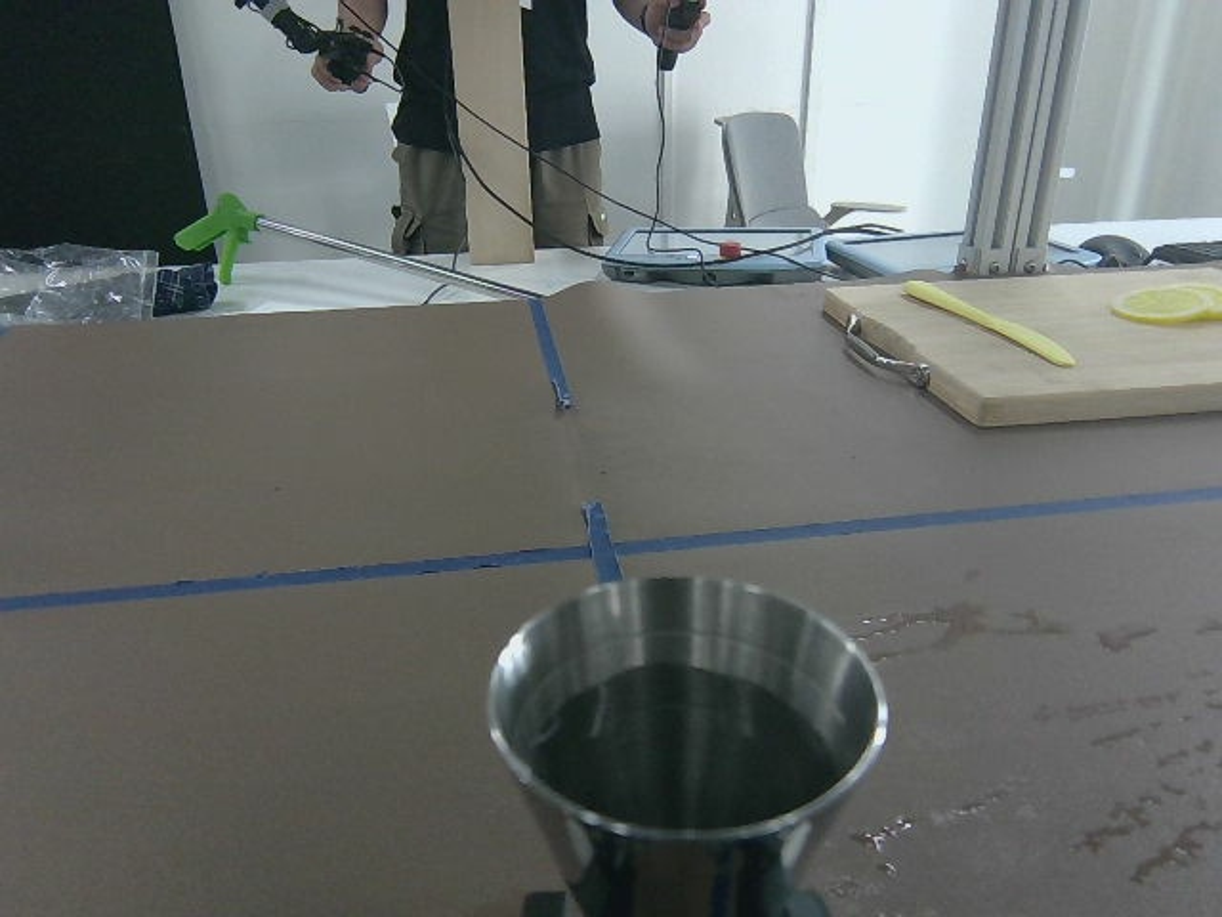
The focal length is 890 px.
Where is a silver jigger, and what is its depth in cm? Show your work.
Pixel: (688, 858)
Edges: (495, 746), (883, 746)
Apparent size = 883 - 495 = 388 px
True size ≈ 5.3 cm
Distance from the camera = focal length · true size / apparent size = 890 · 5.3 / 388 = 12.2 cm
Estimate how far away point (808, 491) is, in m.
0.411
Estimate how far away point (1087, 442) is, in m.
0.452
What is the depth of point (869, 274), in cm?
113.7
